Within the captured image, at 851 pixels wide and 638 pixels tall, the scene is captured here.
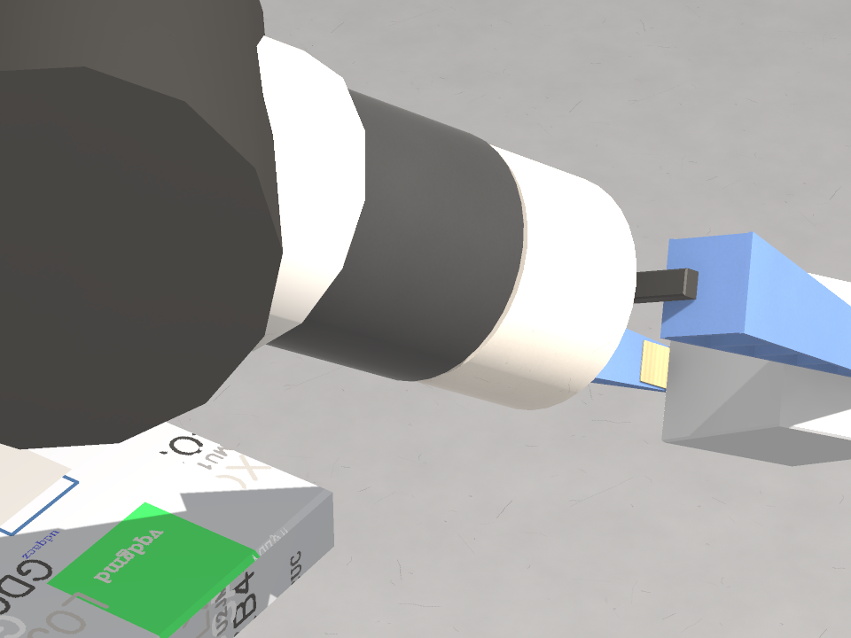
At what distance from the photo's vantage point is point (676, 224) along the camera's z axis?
2.689m

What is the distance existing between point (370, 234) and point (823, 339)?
171 mm

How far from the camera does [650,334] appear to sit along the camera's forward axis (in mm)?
2548

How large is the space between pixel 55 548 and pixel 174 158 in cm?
36.7

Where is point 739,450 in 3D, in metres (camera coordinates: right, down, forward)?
(0.104, 0.043, 0.990)

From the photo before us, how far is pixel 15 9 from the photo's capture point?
0.702 metres

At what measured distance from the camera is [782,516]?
2345 millimetres

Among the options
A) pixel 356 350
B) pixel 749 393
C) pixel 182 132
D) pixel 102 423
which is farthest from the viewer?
pixel 749 393

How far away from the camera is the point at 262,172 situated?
712 millimetres

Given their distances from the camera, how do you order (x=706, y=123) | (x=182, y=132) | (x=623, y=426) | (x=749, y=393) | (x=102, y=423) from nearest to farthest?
(x=182, y=132) < (x=102, y=423) < (x=749, y=393) < (x=623, y=426) < (x=706, y=123)

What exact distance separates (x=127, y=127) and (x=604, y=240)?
0.684 feet

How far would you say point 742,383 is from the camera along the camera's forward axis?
0.954 m

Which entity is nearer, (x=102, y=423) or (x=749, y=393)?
(x=102, y=423)

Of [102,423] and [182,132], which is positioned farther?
[102,423]

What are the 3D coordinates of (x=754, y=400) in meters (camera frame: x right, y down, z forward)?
(0.104, 0.026, 0.946)

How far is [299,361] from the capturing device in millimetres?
2519

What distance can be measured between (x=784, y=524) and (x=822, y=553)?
0.144ft

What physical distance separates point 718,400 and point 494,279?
0.165m

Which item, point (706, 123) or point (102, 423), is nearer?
point (102, 423)

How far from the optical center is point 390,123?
2.645 feet

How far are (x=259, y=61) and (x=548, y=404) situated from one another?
163 millimetres

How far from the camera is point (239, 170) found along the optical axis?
699 millimetres

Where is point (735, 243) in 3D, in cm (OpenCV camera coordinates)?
(8.8, -2.2, 85.1)
